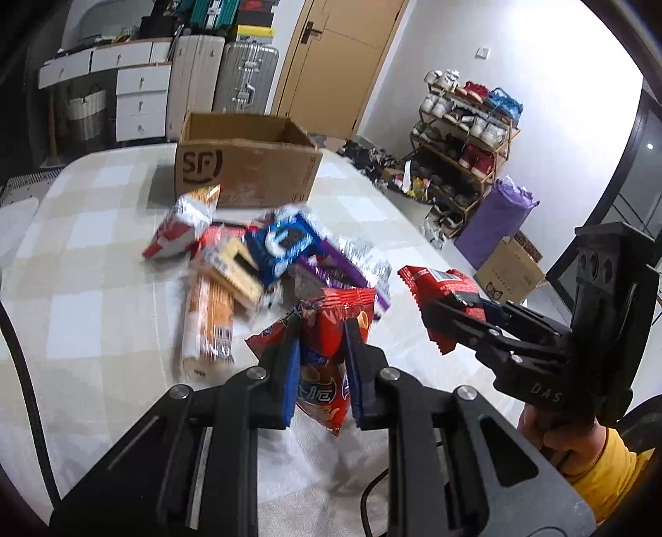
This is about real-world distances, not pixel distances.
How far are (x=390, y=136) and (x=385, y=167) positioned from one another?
35.30 inches

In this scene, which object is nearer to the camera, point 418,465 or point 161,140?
point 418,465

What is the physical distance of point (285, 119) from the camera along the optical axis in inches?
20.12

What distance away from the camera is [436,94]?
1652mm

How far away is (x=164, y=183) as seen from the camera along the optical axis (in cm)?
39.9

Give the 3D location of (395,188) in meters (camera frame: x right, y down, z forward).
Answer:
(0.382, -0.397, 1.308)

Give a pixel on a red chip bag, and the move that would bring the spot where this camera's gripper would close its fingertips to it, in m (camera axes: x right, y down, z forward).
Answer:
[327,355], offset (0.001, 0.008, -0.021)

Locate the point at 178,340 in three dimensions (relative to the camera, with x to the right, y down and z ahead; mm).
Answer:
(-151, 81, 220)

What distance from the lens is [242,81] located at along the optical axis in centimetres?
136.1

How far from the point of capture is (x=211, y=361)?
7.70 inches

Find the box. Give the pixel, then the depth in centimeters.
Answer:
[244, 174], 40.0 centimeters

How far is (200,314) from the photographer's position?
21.5 centimetres

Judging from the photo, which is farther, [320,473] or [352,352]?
[320,473]

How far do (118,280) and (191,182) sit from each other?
7.85 inches

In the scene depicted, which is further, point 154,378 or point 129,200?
point 129,200

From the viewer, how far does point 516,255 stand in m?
1.27

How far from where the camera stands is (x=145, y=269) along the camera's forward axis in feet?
0.87

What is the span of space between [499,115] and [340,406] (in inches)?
83.26

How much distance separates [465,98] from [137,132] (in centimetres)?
243.5
